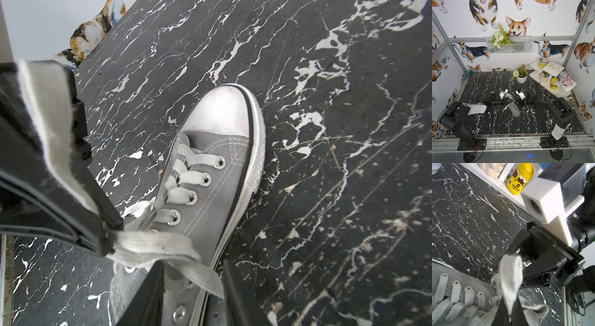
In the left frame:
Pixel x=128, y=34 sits 15.3 in from the camera.
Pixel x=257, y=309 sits 2.6 in from the camera.
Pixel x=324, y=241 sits 5.3 in from the camera.
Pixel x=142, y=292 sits 2.7 in from the camera.
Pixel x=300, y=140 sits 6.6 in from the camera.
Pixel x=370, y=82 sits 6.7 in from the camera.
